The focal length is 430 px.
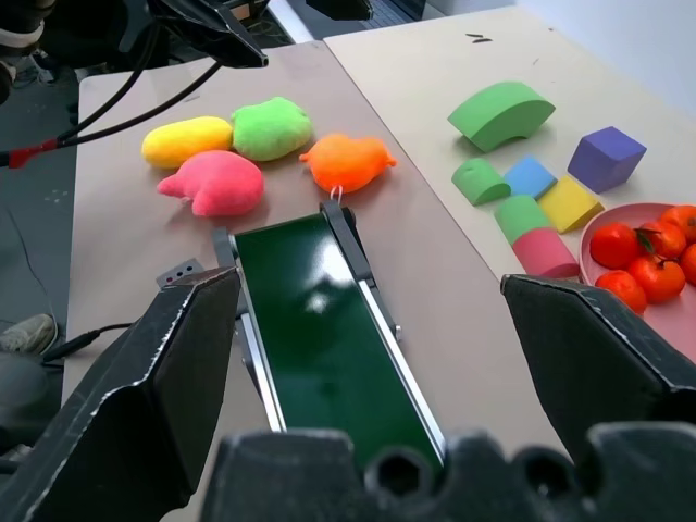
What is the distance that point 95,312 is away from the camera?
38.4 centimetres

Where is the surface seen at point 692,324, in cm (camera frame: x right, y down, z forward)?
(29.9, 5.6, 36.2)

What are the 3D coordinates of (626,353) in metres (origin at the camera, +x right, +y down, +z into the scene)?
(0.042, 0.014, 0.063)

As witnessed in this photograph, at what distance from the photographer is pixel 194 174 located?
0.434m

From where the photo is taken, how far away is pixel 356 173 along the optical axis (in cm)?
45.2

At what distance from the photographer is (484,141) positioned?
1.673 ft

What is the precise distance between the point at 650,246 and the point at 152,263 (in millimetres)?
464

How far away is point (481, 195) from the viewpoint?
18.05 inches

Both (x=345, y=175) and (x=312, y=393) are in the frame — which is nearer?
(x=312, y=393)

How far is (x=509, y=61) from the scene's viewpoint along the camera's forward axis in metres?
0.682

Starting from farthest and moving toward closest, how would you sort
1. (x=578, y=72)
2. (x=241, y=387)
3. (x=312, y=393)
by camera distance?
(x=578, y=72) → (x=241, y=387) → (x=312, y=393)

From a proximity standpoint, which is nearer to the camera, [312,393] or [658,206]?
[312,393]

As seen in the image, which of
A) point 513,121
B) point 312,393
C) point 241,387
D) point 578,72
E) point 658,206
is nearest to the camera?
point 312,393

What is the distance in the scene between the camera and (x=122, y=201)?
47.8cm

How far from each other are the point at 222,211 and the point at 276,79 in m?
0.318

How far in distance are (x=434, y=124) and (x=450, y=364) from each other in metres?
0.345

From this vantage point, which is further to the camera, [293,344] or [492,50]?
[492,50]

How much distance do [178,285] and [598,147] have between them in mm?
506

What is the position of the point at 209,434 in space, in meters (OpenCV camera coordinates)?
(-0.024, 0.032, 0.077)

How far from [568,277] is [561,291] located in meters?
0.364

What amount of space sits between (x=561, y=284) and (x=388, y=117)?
1.764 feet

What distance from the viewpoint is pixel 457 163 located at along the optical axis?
0.516 meters

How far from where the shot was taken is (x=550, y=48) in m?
0.712
